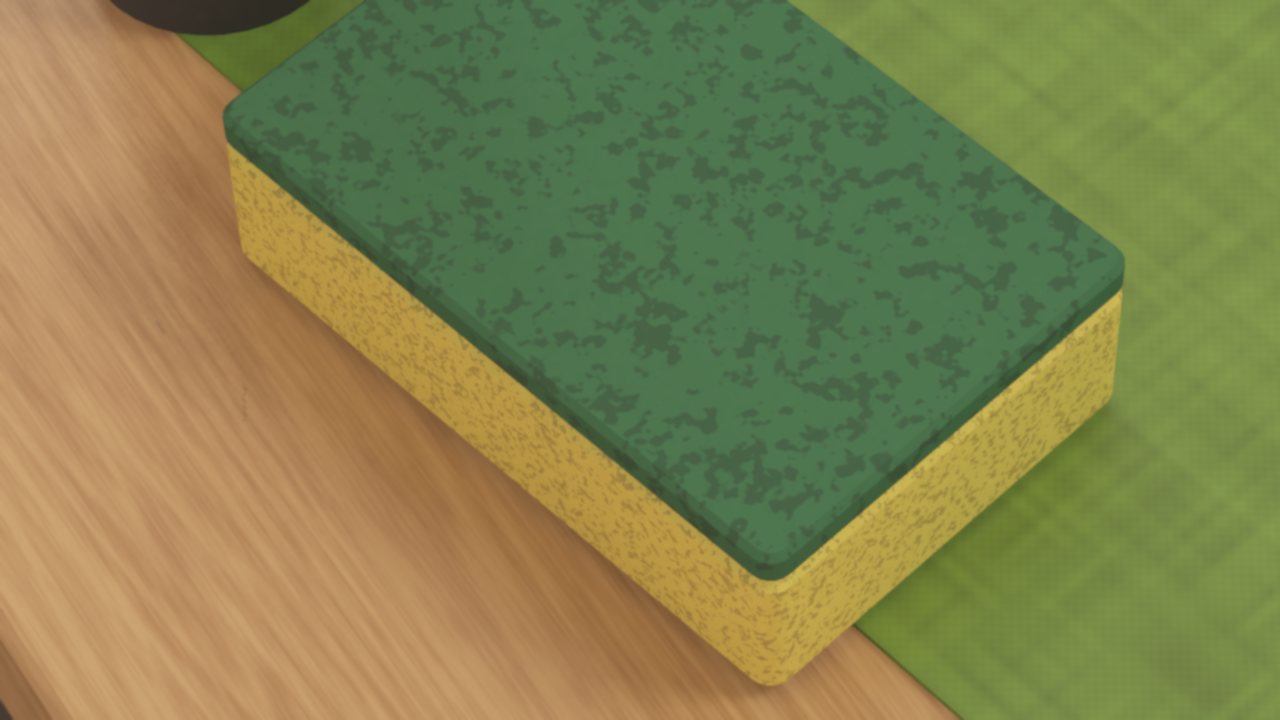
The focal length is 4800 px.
1. Can you measure the sponge at [684, 286] to pixel [103, 710]?
roughly 96 mm
2. At what distance from the camera does the sponge at [684, 286] appear?
roughly 637 mm
3. Is the separation between pixel [20, 526] and the camera under 2000 mm?
yep
4. camera to pixel [858, 444] distance pls
roughly 622 mm
